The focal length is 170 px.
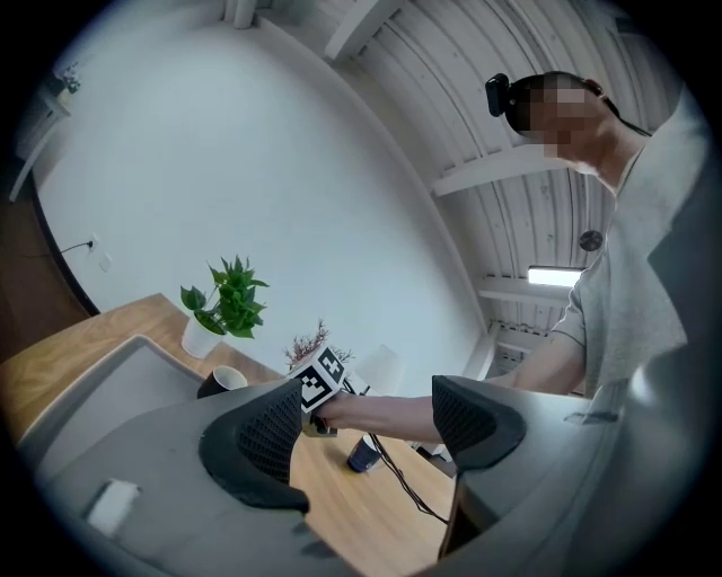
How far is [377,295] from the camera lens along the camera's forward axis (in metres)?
1.388

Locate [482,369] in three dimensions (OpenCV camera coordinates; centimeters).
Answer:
(176.8, 119.7, 211.5)

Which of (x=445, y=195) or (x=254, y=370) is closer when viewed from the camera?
(x=254, y=370)

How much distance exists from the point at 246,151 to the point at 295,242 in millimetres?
716

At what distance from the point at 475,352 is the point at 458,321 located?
841 mm

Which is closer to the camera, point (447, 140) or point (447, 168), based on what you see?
point (447, 140)

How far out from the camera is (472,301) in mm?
2212

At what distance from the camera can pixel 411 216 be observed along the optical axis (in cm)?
153.6

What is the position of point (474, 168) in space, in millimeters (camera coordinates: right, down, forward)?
(938, -1033, 1118)

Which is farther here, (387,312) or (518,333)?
(518,333)

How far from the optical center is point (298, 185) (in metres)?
1.004

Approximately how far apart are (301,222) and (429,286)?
1.345 metres

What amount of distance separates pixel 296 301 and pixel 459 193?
1.955 m

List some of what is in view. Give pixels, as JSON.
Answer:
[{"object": "cable", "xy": [399, 475]}]

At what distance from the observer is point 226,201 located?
2.580ft

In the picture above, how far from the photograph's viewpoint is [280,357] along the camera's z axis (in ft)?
3.356

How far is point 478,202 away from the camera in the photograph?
1515 mm

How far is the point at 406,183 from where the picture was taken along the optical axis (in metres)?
1.485
